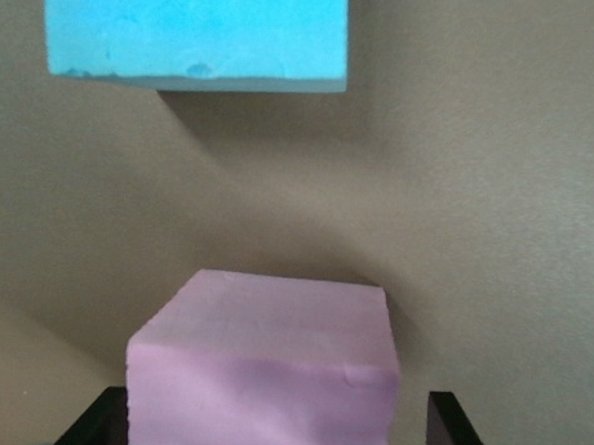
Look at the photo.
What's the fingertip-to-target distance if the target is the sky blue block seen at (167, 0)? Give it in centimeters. 12.7
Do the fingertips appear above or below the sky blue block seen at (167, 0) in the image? below
